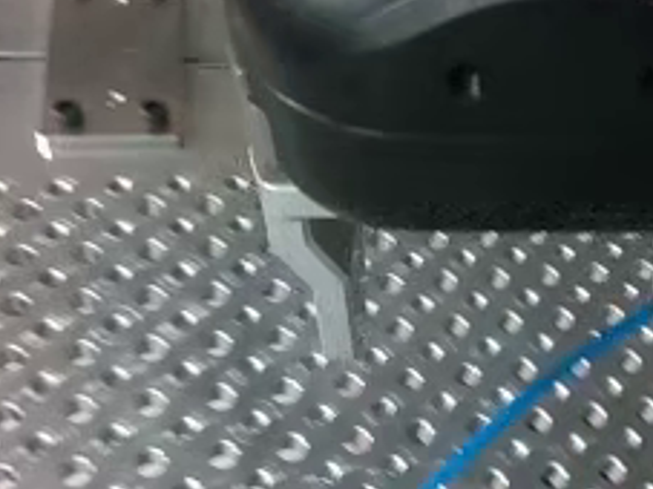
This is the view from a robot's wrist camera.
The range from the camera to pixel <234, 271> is 30.8 cm.
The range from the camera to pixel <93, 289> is 29.8 cm.
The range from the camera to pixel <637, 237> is 33.1 cm.
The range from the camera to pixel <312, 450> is 26.6 cm.
